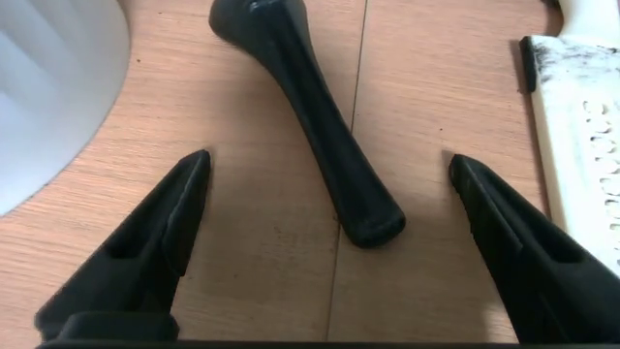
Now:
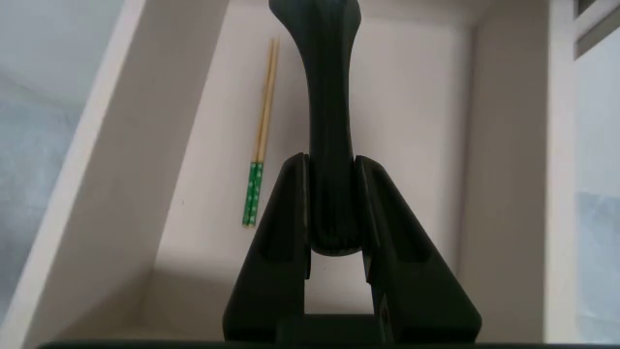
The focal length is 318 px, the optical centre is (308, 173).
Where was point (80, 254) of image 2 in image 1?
out of view
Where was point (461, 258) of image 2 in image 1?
out of view
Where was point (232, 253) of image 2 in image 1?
out of view
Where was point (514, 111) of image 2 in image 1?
out of view
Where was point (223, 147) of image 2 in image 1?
out of view
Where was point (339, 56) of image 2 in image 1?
moved
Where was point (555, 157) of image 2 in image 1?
out of view
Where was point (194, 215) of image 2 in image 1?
out of view
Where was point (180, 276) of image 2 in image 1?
out of view
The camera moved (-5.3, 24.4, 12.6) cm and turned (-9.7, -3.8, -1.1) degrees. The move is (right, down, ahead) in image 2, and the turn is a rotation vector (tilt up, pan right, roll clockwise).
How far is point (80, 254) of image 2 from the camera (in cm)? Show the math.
Match in image 1: out of view, so can't triangulate
Depth by eye ~ 24.1 cm
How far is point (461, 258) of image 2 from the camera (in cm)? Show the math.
Match in image 1: out of view, so can't triangulate
Depth by eye ~ 32.4 cm
